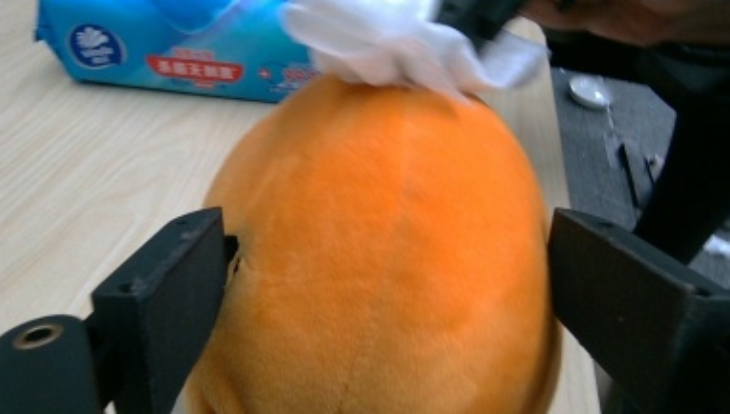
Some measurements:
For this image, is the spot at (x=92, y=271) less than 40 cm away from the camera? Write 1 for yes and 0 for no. 1
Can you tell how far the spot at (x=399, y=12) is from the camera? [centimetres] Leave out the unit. 9.5
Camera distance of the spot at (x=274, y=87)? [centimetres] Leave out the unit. 26.8
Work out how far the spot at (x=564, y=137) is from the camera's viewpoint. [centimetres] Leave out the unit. 137.5
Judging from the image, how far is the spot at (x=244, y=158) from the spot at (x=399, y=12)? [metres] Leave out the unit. 0.052
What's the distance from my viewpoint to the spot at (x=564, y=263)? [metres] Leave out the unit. 0.093
